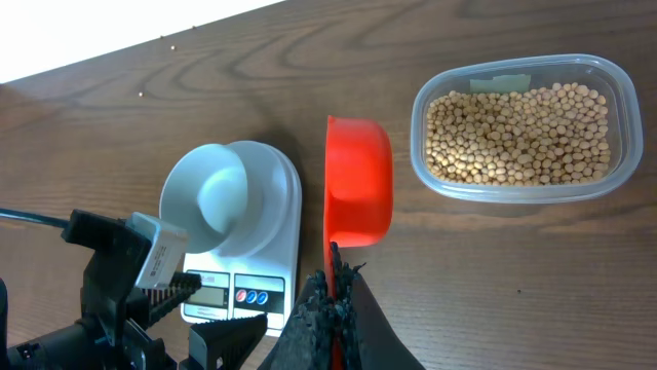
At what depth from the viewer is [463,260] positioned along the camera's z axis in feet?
1.042

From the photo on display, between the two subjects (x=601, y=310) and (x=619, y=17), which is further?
(x=619, y=17)

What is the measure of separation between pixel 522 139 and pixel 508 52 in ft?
0.436

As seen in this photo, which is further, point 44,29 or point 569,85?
point 44,29

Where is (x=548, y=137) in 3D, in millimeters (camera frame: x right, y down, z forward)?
(184, -38, 272)

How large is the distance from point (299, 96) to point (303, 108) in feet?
0.067

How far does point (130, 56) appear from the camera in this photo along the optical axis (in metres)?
0.626

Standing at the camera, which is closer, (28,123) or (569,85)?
(569,85)

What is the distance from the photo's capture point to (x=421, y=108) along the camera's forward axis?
30.0 cm

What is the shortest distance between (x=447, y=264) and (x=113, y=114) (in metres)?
0.608

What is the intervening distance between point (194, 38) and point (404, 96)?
0.391 metres

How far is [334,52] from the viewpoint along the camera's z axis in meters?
0.443

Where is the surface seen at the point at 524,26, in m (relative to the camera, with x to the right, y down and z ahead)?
(0.214, -0.169, 0.355)

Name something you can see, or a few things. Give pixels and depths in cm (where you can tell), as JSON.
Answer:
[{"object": "red scoop", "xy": [357, 184]}, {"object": "scale", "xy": [283, 222], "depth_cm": 37.5}]

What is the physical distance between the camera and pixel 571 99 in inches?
10.82

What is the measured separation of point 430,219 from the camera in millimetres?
339

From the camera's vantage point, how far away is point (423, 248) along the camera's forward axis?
13.17 inches

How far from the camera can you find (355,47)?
432 mm
